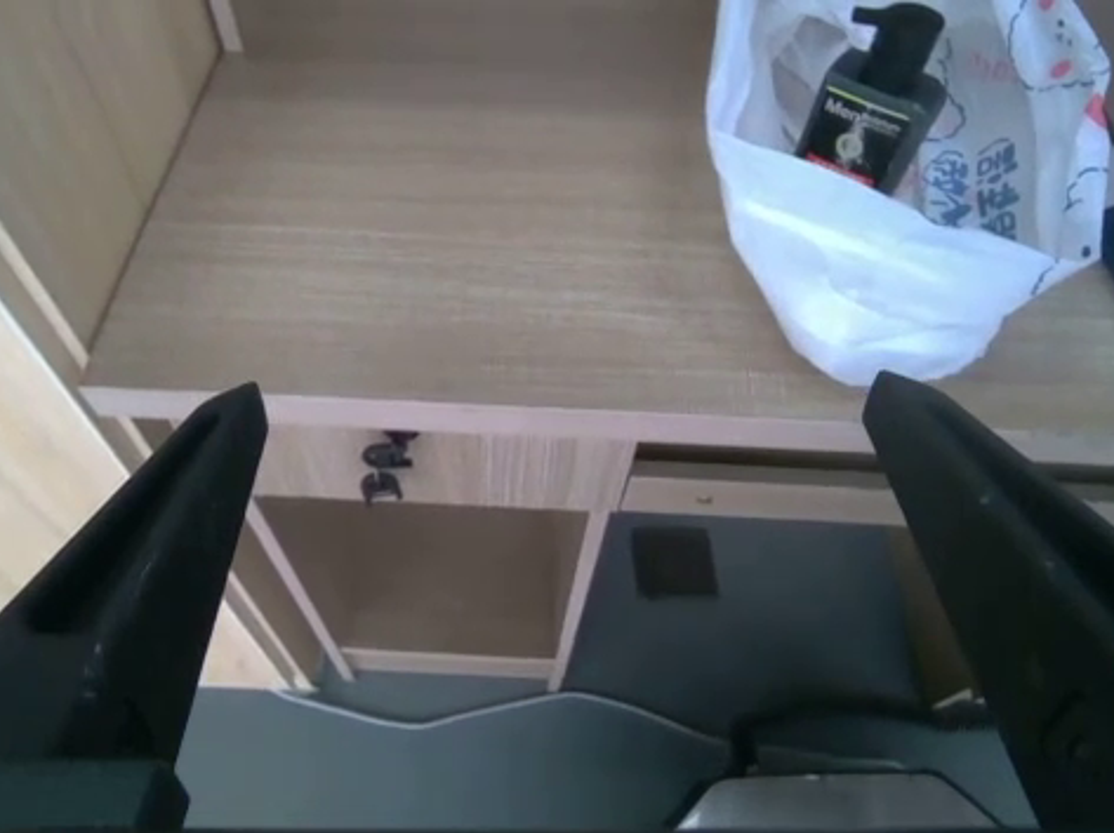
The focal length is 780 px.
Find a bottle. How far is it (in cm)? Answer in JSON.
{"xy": [879, 102], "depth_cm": 41.4}
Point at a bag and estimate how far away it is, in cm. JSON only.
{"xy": [896, 274], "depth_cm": 38.5}
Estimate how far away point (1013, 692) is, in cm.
9.2
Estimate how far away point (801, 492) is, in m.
0.503
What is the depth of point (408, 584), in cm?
97.5
